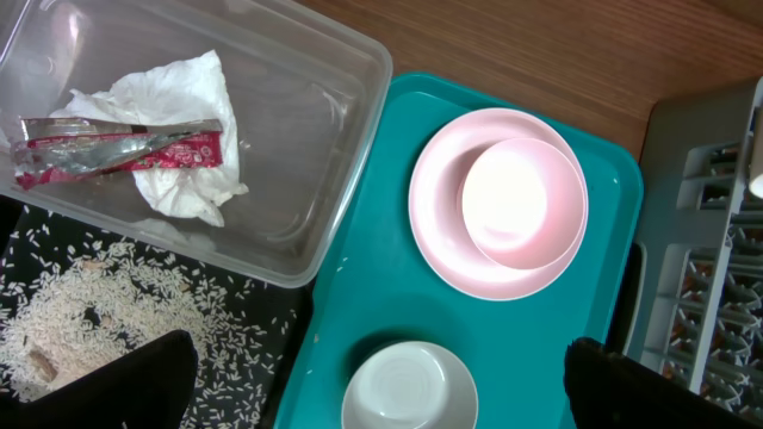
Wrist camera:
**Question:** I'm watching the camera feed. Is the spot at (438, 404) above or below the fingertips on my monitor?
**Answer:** The spot at (438, 404) appears below the fingertips in the shot.

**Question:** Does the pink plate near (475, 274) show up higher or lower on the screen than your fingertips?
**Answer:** In the camera image, the pink plate near (475, 274) appears higher than the fingertips.

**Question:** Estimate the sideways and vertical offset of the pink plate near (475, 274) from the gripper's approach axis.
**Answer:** It's 90 millimeters to the right and 147 millimeters down in the gripper's frame.

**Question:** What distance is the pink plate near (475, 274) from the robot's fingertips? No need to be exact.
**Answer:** My estimate: 300 millimeters.

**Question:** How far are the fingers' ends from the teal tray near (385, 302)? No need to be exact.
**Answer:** About 286 millimeters from the teal tray near (385, 302).

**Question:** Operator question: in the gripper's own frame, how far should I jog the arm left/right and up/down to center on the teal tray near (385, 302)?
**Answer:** The alignment correction needed for the teal tray near (385, 302) in the gripper's own frame is 3 millimeters to the right and 169 millimeters down.

